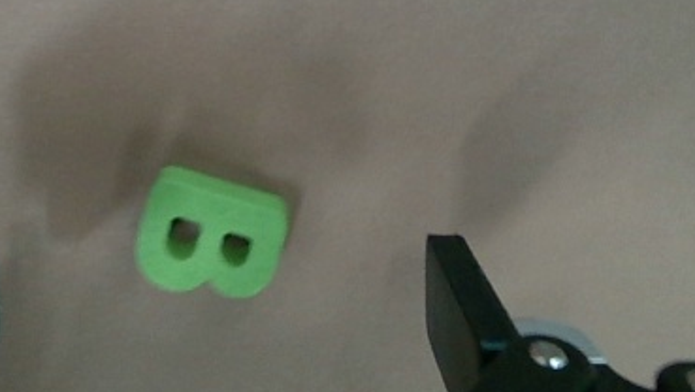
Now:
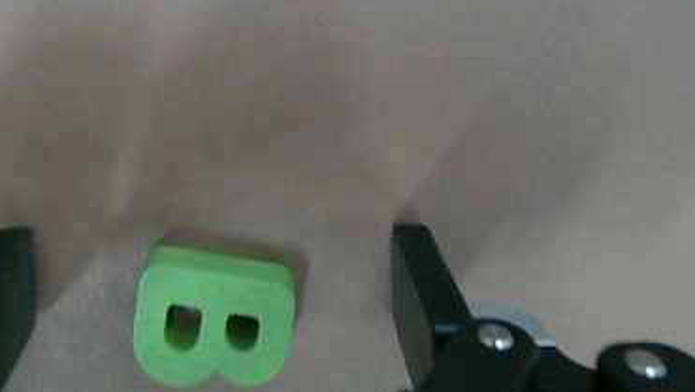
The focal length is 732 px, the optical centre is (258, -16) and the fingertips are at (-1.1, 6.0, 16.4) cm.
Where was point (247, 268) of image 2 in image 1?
[247, 194]
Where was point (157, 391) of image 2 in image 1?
[152, 292]
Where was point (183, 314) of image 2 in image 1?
[184, 227]
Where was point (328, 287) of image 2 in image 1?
[319, 219]
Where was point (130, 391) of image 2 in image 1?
[128, 289]
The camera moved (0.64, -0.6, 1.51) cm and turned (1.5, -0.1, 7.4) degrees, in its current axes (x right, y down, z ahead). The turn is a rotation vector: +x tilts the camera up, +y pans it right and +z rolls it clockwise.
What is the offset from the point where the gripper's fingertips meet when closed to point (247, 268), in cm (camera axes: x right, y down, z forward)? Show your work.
In image 1: (247, 194)
Lens distortion: small
With the camera's turn undone = (247, 194) rotated by (-1.5, 0.1, -7.4) degrees = (277, 214)
Parallax in y = 214 - 268 = -54 px
Pixels from centre = 214 - (-16) = 230 px
Depth = (focal length * move down - pixels from centre * move ahead) / parallax = (732 * (-0.6) - 230 * 1.51) / (-54) = (-439.2 - 347.3) / (-54) = -786.5 / (-54) = 14.6 cm
Right of the camera = (x - centre x) * depth / focal length = (247 - 258) * 14.6 / 732 = -0.2 cm
Down from the camera = (y - centre y) * depth / focal length = (268 - (-16)) * 14.6 / 732 = 5.7 cm
From the fingertips = (right, down, depth) - fingertips = (-0.2, 5.7, 14.6) - (-1.1, 6.0, 16.4) = (0.9, -0.3, -1.8) cm
Between the fingers? yes
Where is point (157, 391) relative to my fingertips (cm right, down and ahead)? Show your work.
In image 1: (152, 292)
Lens distortion: small
With the camera's turn undone = (152, 292) rotated by (-1.5, 0.1, -7.4) degrees = (194, 326)
Parallax in y = 326 - 391 = -65 px
Pixels from centre = 326 - (-16) = 342 px
Depth = (focal length * move down - pixels from centre * move ahead) / parallax = (732 * (-0.6) - 342 * 1.51) / (-65) = (-439.2 - 516.42) / (-65) = -955.62 / (-65) = 14.7 cm
Right of the camera = (x - centre x) * depth / focal length = (157 - 258) * 14.7 / 732 = -2.0 cm
Down from the camera = (y - centre y) * depth / focal length = (391 - (-16)) * 14.7 / 732 = 8.2 cm
From the fingertips = (right, down, depth) - fingertips = (-2.0, 8.2, 14.7) - (-1.1, 6.0, 16.4) = (-0.9, 2.2, -1.7) cm
Between the fingers? no
